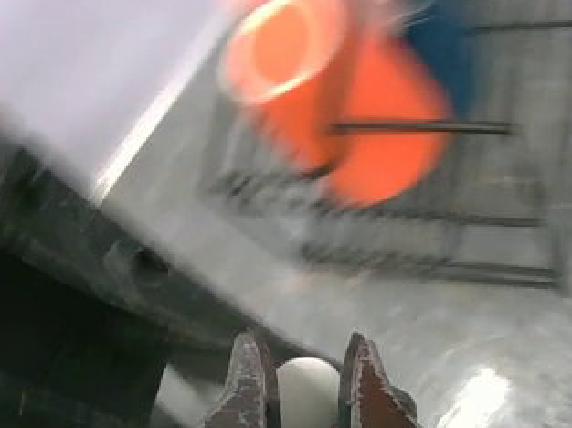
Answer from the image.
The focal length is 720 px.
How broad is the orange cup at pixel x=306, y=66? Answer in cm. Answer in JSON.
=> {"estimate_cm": 8.0}
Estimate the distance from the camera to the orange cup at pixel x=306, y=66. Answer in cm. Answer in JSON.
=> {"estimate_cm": 32.8}
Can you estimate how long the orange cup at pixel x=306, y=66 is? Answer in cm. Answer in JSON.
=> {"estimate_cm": 12.1}
